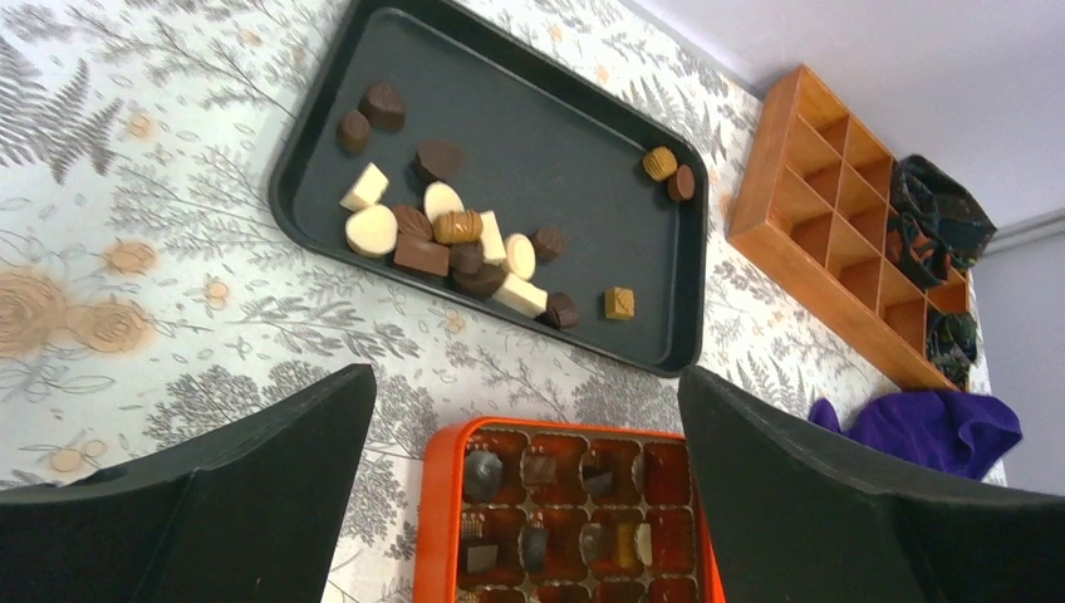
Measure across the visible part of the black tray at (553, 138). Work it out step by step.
Actual size ≈ 34.2 cm
Edges: (306, 100), (705, 243)
Apparent size = √((705 - 306)² + (243 - 100)²) = 424 px
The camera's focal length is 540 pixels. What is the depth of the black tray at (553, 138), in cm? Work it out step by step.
Depth = focal length × actual size / apparent size = 540 × 34.2 / 424 = 43.6 cm
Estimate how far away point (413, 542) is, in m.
0.321
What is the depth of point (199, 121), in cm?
32.7
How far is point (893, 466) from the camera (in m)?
0.080
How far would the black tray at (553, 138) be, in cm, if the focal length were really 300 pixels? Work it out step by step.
Depth = focal length × actual size / apparent size = 300 × 34.2 / 424 = 24.2 cm
